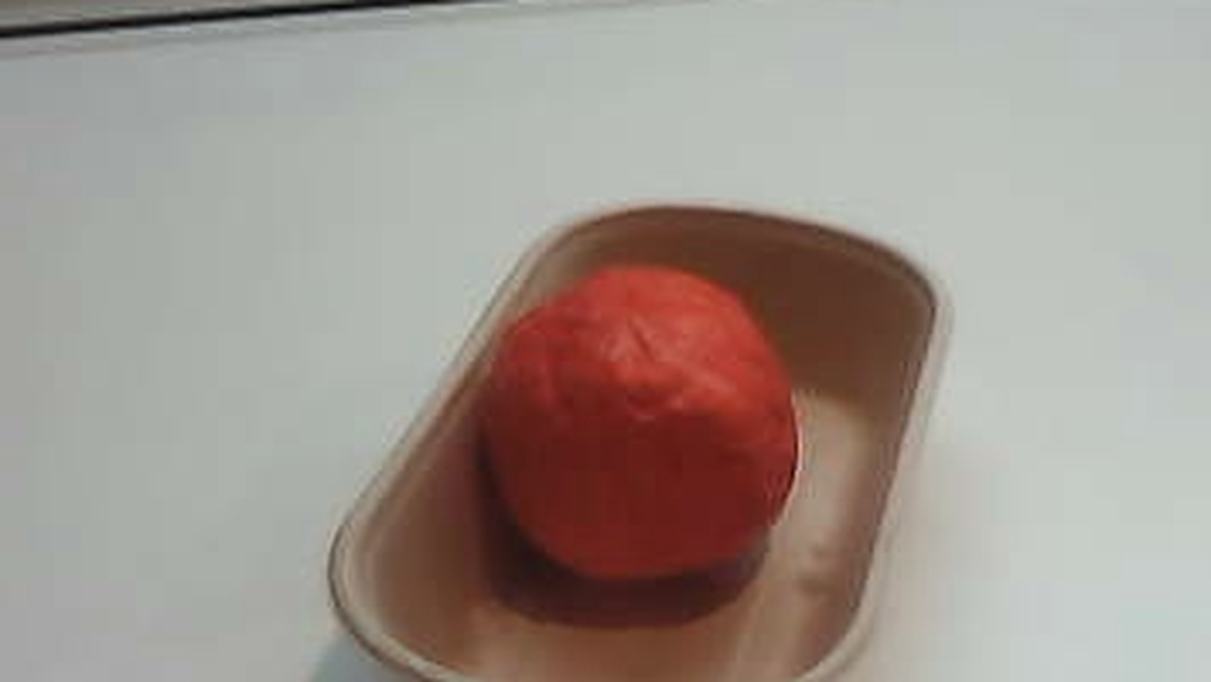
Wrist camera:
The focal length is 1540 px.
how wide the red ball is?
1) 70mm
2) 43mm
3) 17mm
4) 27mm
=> 1)
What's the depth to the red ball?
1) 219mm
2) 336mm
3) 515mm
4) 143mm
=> 2)
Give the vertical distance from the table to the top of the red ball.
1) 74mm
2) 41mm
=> 1)
